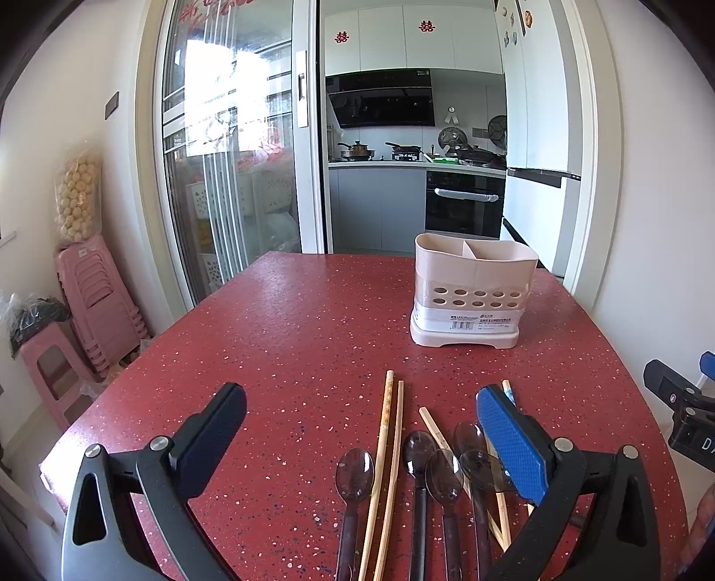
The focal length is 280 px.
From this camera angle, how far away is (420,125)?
193.9 centimetres

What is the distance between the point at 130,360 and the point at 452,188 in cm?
219.6

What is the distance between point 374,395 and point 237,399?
0.21m

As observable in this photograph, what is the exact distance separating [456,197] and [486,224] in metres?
0.29

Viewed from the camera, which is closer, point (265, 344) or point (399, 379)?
point (399, 379)

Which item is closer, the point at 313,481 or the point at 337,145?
the point at 313,481

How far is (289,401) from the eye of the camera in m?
0.28

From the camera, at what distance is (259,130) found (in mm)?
588

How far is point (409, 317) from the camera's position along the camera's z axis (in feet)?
1.35

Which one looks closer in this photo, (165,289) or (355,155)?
(165,289)

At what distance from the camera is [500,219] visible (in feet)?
5.60

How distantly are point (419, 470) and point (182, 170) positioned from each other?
103.4 cm

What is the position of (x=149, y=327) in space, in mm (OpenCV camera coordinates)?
(-1105, 114, 1127)

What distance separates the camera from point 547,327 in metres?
0.37

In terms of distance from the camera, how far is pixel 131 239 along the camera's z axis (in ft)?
2.84

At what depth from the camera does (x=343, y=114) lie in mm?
2017

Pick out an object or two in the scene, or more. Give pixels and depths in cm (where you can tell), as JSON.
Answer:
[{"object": "beige two-compartment utensil holder", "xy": [473, 292], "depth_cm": 30.2}, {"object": "glass sliding door", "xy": [228, 179]}, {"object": "red speckled table", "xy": [291, 339], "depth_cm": 37.2}, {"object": "oven", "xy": [464, 203], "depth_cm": 174.3}]

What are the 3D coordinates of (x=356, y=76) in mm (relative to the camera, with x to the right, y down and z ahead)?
(-41, -1791, 1605)
